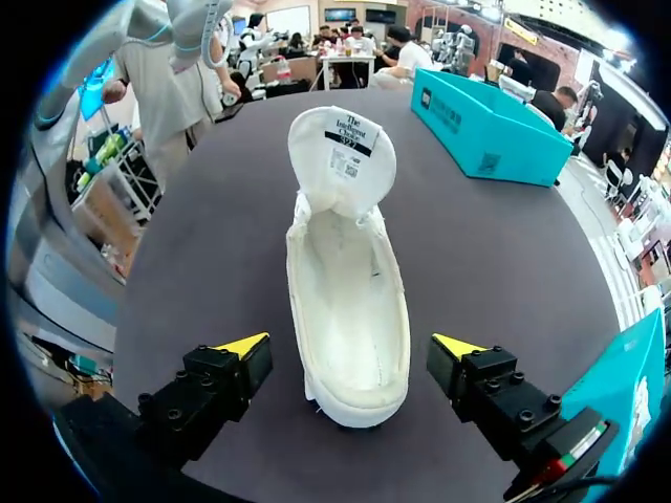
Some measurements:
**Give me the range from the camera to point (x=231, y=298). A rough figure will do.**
235 mm

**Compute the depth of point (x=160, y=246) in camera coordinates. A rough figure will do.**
276 mm

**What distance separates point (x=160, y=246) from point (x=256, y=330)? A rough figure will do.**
252 mm

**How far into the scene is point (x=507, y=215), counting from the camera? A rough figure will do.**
308 mm

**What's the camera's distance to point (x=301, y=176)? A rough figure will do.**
152 mm

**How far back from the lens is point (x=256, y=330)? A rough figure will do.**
216 mm

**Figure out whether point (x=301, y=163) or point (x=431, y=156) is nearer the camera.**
point (x=301, y=163)

